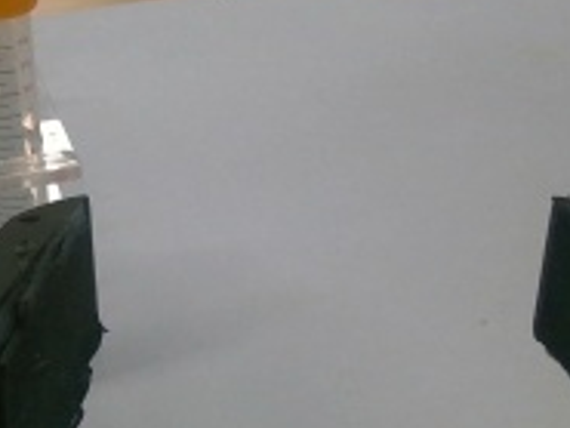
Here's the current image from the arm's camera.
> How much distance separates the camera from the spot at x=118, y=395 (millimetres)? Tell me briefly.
The camera is separated from the spot at x=118, y=395 by 202mm.
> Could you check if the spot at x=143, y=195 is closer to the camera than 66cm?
Yes.
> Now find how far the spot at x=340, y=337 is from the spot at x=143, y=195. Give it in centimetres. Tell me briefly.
The estimated distance from the spot at x=340, y=337 to the spot at x=143, y=195 is 10.2cm.
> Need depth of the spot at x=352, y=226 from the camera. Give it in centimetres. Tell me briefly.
The z-distance from the camera to the spot at x=352, y=226 is 27.7cm.
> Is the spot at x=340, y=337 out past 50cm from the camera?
No.
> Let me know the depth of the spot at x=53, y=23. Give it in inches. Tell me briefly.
The spot at x=53, y=23 is at a depth of 14.8in.
